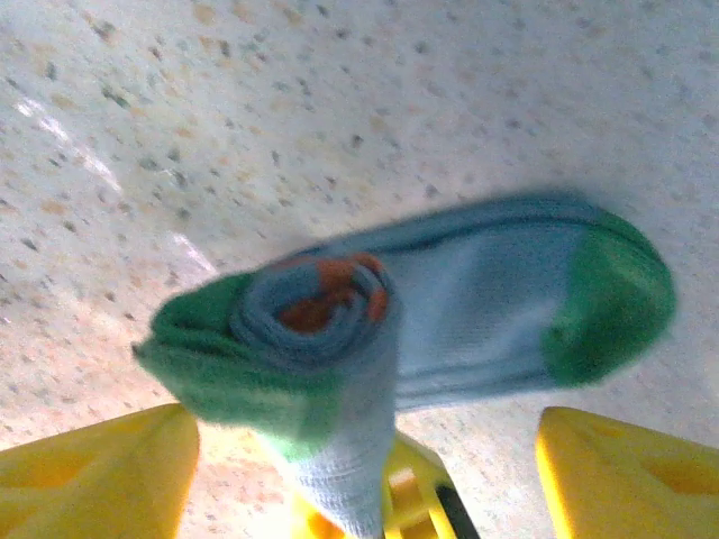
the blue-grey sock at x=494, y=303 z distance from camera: 14.8 centimeters
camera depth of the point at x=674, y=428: 26.5 centimeters
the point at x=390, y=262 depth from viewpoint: 13.0 centimeters
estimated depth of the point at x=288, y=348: 9.2 centimeters
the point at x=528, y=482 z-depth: 26.0 centimeters
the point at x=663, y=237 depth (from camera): 16.1 centimeters
